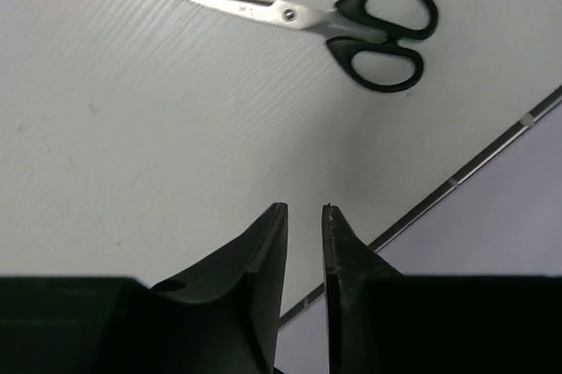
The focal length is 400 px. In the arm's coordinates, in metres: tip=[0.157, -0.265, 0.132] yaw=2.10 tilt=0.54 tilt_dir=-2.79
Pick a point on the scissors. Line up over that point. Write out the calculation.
Scissors: at (352, 32)
Spot straight below the gripper: (293, 128)
Offset right in the picture ≈ 0.036 m
Offset up in the picture ≈ 0.060 m
Picture right, in the arm's axes = (cos(yaw), sin(yaw)) = (cos(2.10), sin(2.10)) = (-0.505, 0.863)
Picture up, in the arm's axes = (-sin(yaw), cos(yaw)) = (-0.863, -0.505)
Move = offset right · picture right + offset up · picture up = 0.036 · (-0.505, 0.863) + 0.060 · (-0.863, -0.505) = (-0.070, 0.001) m
Goal = tip + move = (0.157, -0.265) + (-0.070, 0.001) = (0.087, -0.264) m
Length of the move = √((-0.070)² + 0.001²) = 0.070 m
Already lined up (within 0.02 m)? 0.070 ≥ 0.02, so no
